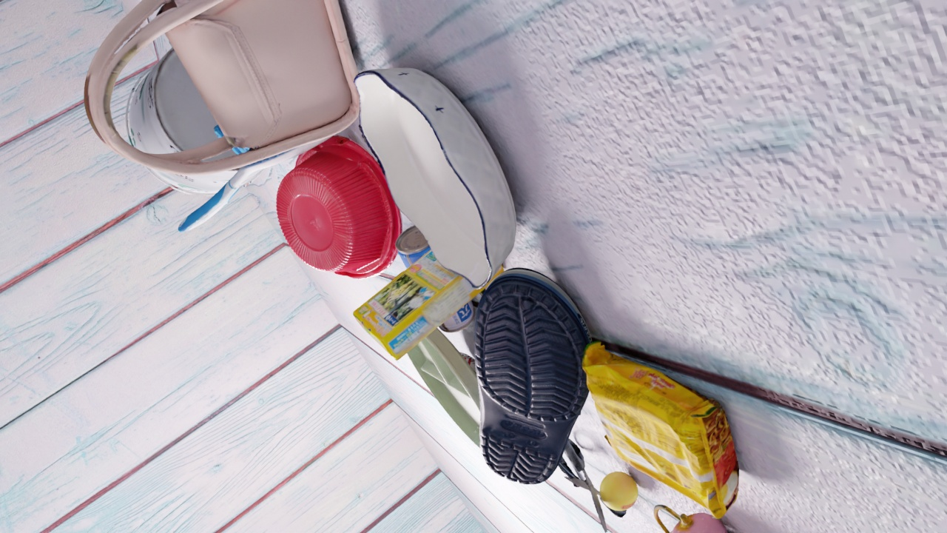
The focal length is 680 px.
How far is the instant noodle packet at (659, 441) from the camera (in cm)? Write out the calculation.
Edge pixels: (586, 380), (738, 473)
Actual span ≈ 13.6 cm
Span in the image = √((738 − 586)² + (473 − 380)²) = 178 px
Depth = focal length × actual span / span in the image = 680 × 13.6 / 178 = 52.0 cm
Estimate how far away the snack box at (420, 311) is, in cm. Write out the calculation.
Edge pixels: (395, 359), (488, 283)
Actual span ≈ 12.0 cm
Span in the image = √((488 − 395)² + (359 − 283)²) = 120 px
Depth = focal length × actual span / span in the image = 680 × 12.0 / 120 = 68.0 cm
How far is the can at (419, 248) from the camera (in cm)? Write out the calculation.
Edge pixels: (407, 228), (465, 328)
Actual span ≈ 13.8 cm
Span in the image = √((465 − 407)² + (328 − 228)²) = 116 px
Depth = focal length × actual span / span in the image = 680 × 13.8 / 116 = 80.9 cm
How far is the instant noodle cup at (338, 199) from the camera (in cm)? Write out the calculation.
Edge pixels: (338, 136), (338, 274)
Actual span ≈ 17.4 cm
Span in the image = 274 − 136 = 138 px
Depth = focal length × actual span / span in the image = 680 × 17.4 / 138 = 85.7 cm
